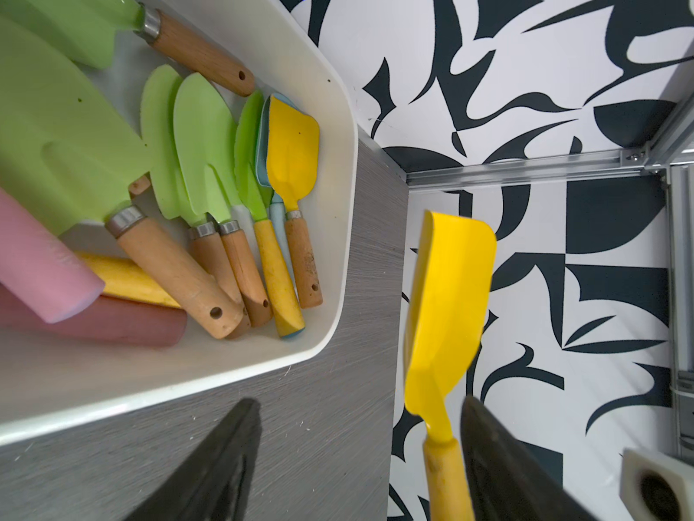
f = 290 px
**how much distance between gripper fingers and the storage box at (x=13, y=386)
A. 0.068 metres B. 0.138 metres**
B

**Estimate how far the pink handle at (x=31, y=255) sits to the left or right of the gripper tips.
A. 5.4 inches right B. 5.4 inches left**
B

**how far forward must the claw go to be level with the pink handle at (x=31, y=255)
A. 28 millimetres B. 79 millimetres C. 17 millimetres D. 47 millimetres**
D

